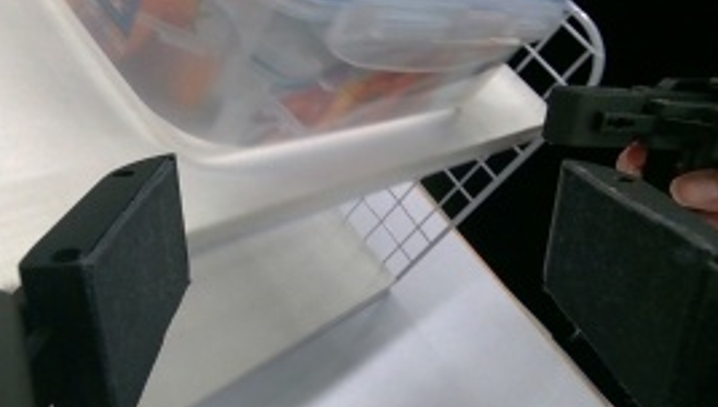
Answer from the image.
Which of these two is further from the camera: the spot at pixel (132, 311), the spot at pixel (480, 303)?
A) the spot at pixel (480, 303)
B) the spot at pixel (132, 311)
A)
Check if the spot at pixel (87, 210) is closer to camera than the spot at pixel (215, 298).
A) Yes
B) No
A)
How far is the spot at pixel (28, 145) from me, looking through this camera?
A) 0.274 m
B) 0.136 m
B)
